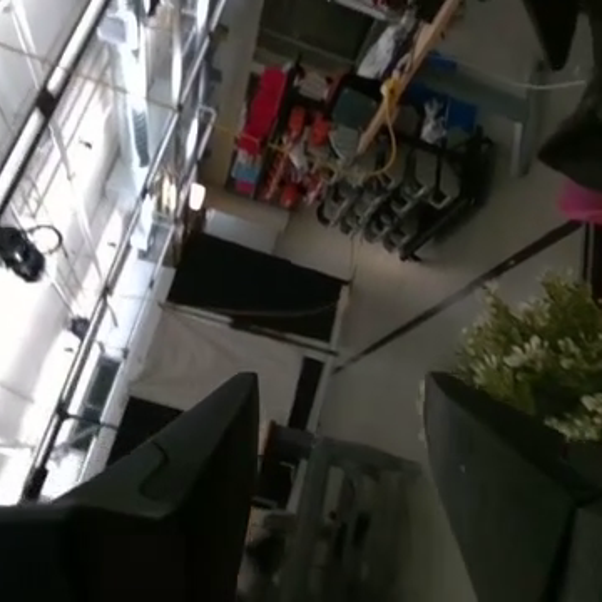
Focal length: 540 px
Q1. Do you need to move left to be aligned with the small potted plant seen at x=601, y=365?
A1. No.

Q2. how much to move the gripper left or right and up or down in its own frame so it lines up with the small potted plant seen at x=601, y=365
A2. Right 0.147 m; down 0.068 m.

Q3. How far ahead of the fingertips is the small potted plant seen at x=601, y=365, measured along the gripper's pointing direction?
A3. 0.155 m.

